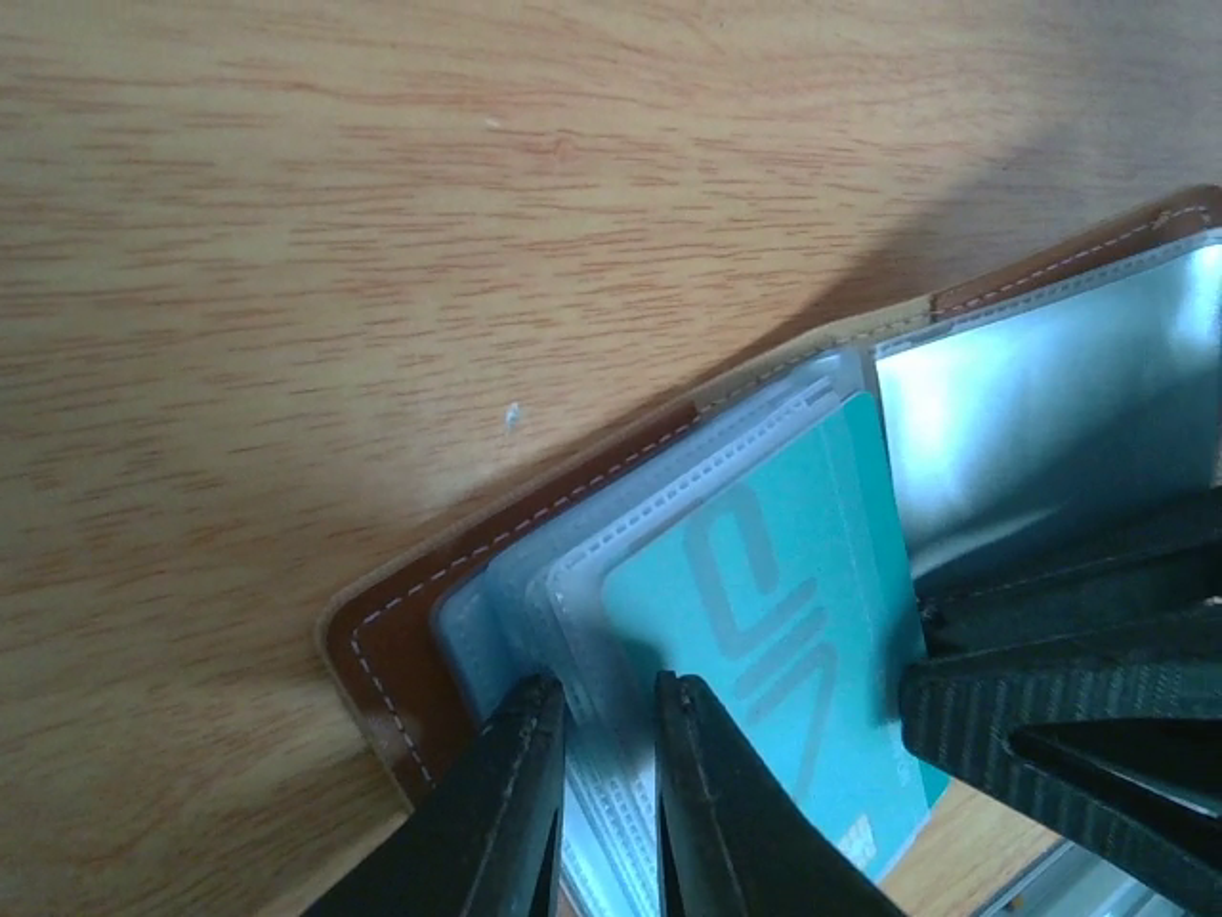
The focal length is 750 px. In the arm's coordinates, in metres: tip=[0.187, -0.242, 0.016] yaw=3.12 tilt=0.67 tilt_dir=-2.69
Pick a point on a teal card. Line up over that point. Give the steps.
Teal card: pixel (774, 593)
Going straight down, the gripper lands at: (610, 718)
Offset right in the image ≈ 0.028 m
Offset up in the image ≈ 0.012 m
Image right, in the arm's axes = (cos(yaw), sin(yaw)) = (cos(3.12), sin(3.12)) = (-1.000, 0.022)
Image up, in the arm's axes = (-sin(yaw), cos(yaw)) = (-0.022, -1.000)
Move = offset right × image right + offset up × image up = 0.028 × (-1.000, 0.022) + 0.012 × (-0.022, -1.000) = (-0.028, -0.011) m
Goal = tip + move = (0.187, -0.242) + (-0.028, -0.011) = (0.159, -0.253) m
Length of the move = √((-0.028)² + (-0.011)²) = 0.030 m
Lined up to begin with (within 0.02 m)? 0.030 ≥ 0.02, so no
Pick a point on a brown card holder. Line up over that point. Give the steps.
Brown card holder: pixel (375, 635)
Going straight down, the gripper lands at: (610, 718)
Offset right in the image ≈ -0.026 m
Offset up in the image ≈ 0.014 m
Image right, in the arm's axes = (cos(yaw), sin(yaw)) = (cos(3.12), sin(3.12)) = (-1.000, 0.022)
Image up, in the arm's axes = (-sin(yaw), cos(yaw)) = (-0.022, -1.000)
Move = offset right × image right + offset up × image up = -0.026 × (-1.000, 0.022) + 0.014 × (-0.022, -1.000) = (0.026, -0.015) m
Goal = tip + move = (0.187, -0.242) + (0.026, -0.015) = (0.213, -0.257) m
Length of the move = √(0.026² + (-0.015)²) = 0.030 m
Lined up to begin with (within 0.02 m)? 0.030 ≥ 0.02, so no
